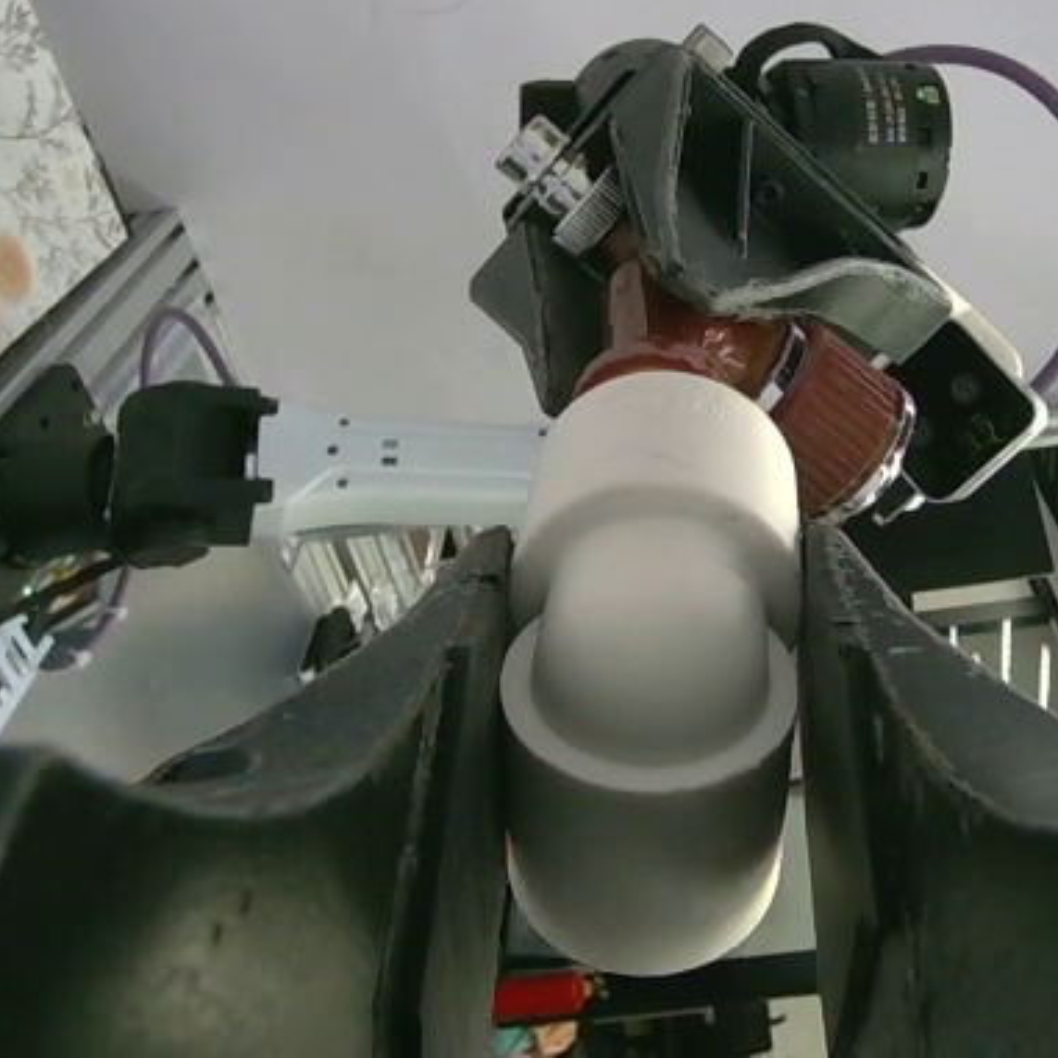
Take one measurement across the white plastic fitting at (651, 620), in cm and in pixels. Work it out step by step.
True span ≈ 7.1 cm
Edge pixels: (640, 973), (659, 374)
Apparent span = √((659 - 640)² + (973 - 374)²) = 599 px
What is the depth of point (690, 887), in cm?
11.4
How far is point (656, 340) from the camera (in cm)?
19.7
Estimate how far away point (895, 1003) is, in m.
0.076
